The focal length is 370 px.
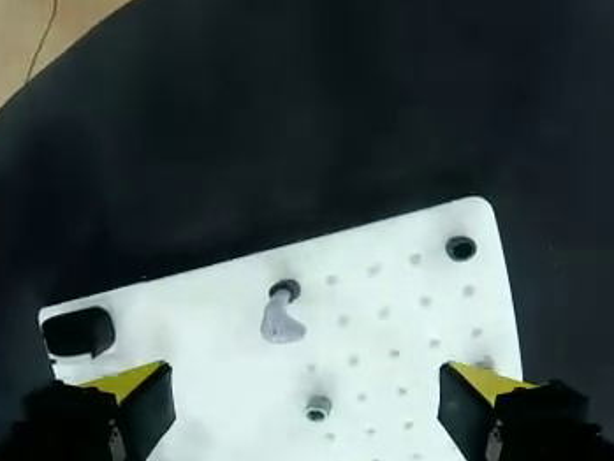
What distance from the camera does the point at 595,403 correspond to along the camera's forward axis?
0.458ft

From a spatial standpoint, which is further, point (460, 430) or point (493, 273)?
point (493, 273)

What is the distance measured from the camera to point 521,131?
0.152m

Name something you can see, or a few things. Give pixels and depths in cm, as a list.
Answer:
- earbud (282, 324): 14.0 cm

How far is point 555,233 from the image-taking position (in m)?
0.148

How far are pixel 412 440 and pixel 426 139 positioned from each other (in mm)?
146

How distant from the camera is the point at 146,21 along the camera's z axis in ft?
0.663

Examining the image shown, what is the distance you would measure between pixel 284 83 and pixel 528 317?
167mm

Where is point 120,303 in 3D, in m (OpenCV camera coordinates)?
(-0.110, 0.042, 0.197)

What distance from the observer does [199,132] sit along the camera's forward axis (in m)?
0.191

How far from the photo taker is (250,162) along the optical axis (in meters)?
0.184

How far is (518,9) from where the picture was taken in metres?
0.149

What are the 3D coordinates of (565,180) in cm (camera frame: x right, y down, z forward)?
(12.4, -2.5, 14.6)

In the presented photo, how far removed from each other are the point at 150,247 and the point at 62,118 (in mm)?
129

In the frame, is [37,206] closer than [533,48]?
No

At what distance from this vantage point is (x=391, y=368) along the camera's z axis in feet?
0.527

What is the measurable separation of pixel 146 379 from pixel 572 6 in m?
0.259

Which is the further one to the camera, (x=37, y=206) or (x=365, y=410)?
(x=37, y=206)
